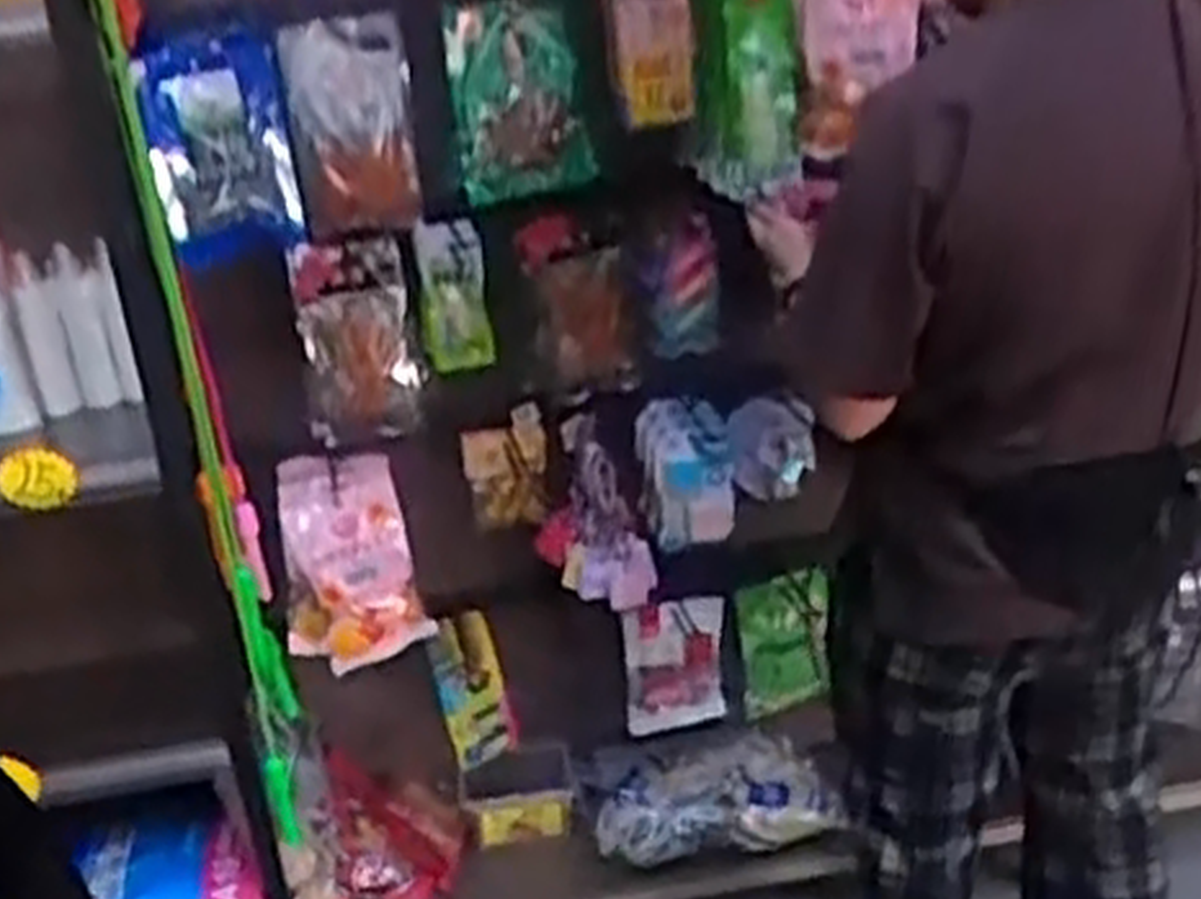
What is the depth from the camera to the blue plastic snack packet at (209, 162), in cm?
169.1
